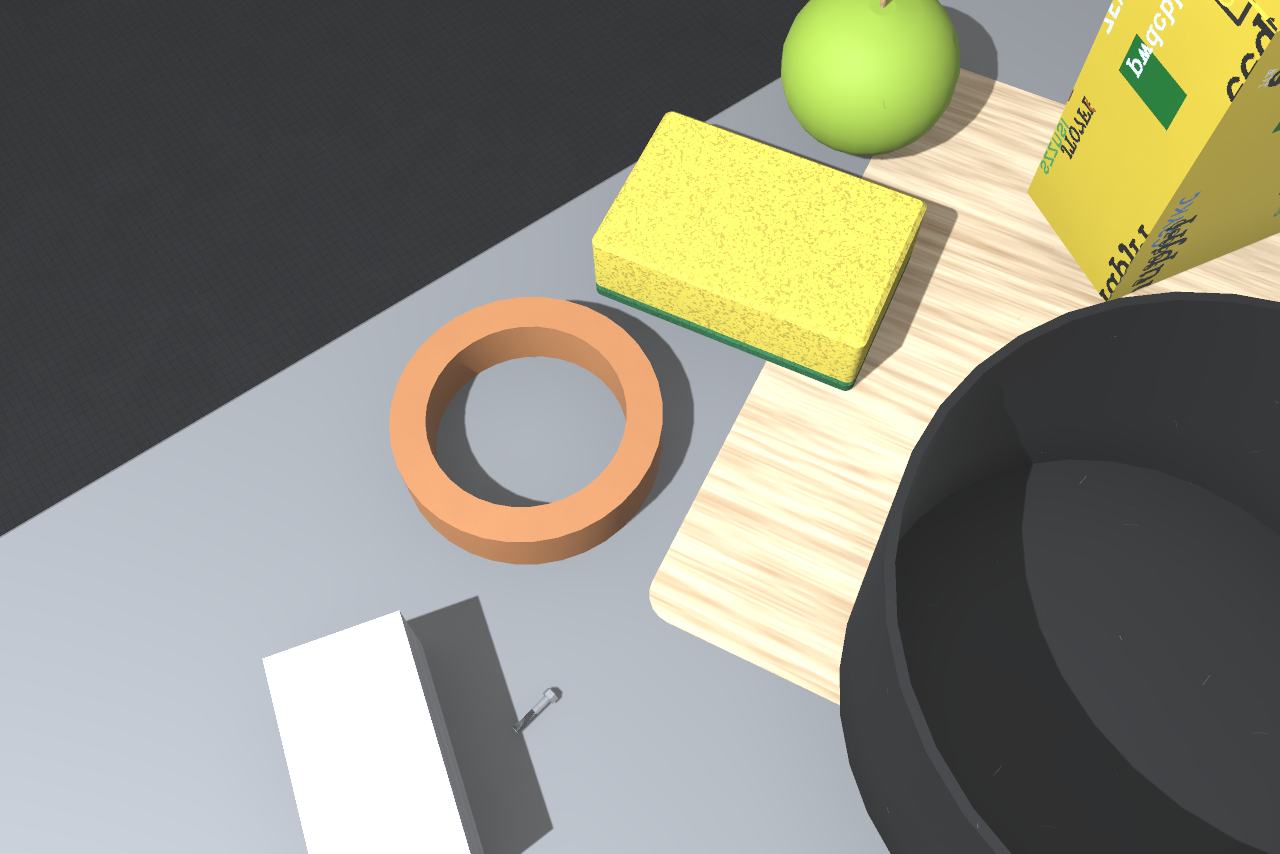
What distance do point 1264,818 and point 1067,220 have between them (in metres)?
0.24

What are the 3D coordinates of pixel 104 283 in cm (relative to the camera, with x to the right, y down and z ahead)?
(-67.9, -18.2, 152.8)

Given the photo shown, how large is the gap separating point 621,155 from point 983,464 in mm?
1226

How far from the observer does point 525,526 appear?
17.09 inches

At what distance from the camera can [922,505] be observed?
43.8 centimetres

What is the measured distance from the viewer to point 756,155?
48.7cm

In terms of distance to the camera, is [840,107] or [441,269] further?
[441,269]

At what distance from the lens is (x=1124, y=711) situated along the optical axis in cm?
42.1

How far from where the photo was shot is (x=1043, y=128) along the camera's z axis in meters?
0.54

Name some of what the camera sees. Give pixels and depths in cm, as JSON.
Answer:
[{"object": "sponge", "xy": [757, 248], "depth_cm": 46.7}]

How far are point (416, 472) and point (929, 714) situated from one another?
0.667ft

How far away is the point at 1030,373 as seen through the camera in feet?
1.26

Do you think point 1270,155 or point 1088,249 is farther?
point 1088,249

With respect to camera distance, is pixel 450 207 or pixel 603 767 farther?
pixel 450 207

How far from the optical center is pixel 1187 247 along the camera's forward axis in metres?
0.48

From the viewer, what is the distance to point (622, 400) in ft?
1.54

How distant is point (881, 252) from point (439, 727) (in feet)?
0.79

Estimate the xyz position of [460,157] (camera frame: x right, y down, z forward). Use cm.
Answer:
(-23.9, -35.9, 160.5)
